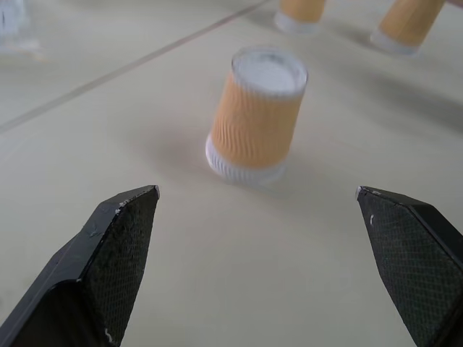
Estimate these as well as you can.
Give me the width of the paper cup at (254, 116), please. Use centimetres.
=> 5.9 cm
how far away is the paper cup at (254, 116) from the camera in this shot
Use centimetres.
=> 19.7 cm
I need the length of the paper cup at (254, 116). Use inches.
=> 4.1 in
